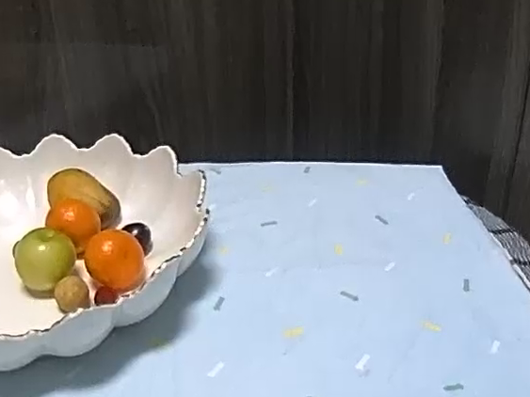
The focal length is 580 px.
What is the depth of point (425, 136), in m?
0.627
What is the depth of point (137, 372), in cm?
37.9
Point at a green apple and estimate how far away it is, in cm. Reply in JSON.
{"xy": [40, 257], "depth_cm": 41.3}
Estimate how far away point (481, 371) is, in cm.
35.3
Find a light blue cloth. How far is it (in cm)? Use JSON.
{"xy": [349, 320], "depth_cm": 40.7}
